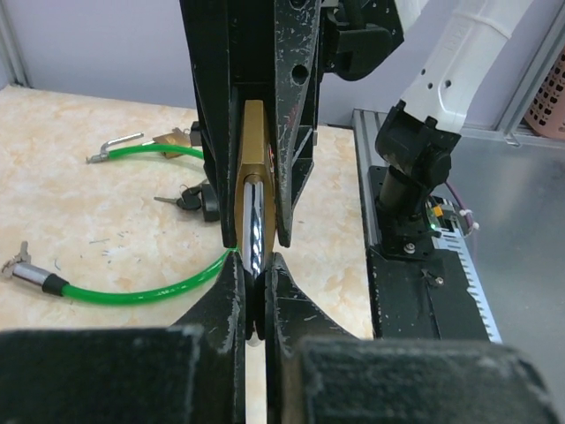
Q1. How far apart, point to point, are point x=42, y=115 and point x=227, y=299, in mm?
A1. 738 millimeters

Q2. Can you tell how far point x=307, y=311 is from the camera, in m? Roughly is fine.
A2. 0.09 meters

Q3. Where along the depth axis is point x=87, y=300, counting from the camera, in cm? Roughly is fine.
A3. 39 centimeters

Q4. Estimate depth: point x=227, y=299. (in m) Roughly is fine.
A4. 0.09 meters

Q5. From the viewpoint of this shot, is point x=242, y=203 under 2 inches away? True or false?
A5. False

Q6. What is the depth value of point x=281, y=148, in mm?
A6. 176 millimeters

